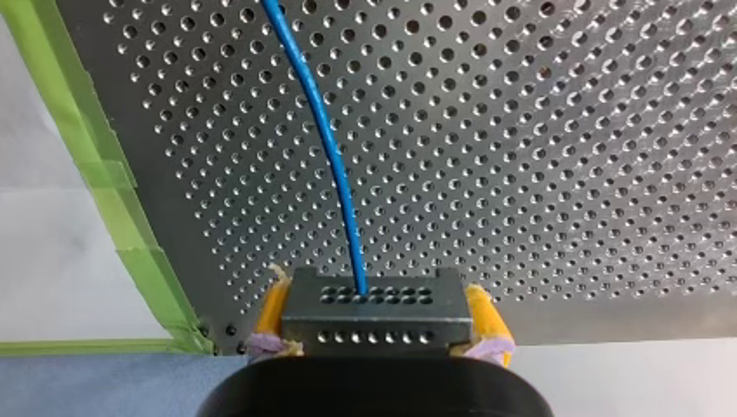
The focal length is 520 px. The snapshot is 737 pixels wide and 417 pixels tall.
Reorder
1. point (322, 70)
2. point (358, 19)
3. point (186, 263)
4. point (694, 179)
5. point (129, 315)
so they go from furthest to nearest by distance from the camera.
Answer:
point (129, 315)
point (186, 263)
point (694, 179)
point (322, 70)
point (358, 19)

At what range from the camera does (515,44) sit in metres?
0.327

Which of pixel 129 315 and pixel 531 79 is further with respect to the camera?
pixel 129 315

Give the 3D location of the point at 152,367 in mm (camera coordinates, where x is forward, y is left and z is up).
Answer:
(635, 264, -175)

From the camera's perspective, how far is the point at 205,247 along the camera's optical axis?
45.8cm

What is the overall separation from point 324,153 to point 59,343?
0.402 metres

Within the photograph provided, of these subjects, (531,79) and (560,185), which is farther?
(560,185)

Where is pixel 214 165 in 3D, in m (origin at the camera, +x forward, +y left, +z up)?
(0.401, 0.120, 0.044)

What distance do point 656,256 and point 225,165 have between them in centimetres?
35.1

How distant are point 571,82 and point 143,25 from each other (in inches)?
10.89

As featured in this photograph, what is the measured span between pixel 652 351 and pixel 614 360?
3.7cm

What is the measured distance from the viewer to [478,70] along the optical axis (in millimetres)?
339

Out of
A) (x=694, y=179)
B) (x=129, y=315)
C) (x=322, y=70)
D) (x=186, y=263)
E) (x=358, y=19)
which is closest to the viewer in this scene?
(x=358, y=19)

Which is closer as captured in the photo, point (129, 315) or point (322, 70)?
point (322, 70)

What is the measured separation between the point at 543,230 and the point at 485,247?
0.155 feet

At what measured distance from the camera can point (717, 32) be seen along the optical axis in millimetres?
312

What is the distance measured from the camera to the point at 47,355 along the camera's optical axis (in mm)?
616

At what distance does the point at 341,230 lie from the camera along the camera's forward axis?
43.3 cm

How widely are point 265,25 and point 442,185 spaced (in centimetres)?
16.8

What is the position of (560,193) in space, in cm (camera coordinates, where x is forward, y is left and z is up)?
(39.5, -14.3, 2.2)

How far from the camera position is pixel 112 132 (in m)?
0.390

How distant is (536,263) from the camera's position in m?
0.441

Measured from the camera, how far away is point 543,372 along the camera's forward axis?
56.8 cm
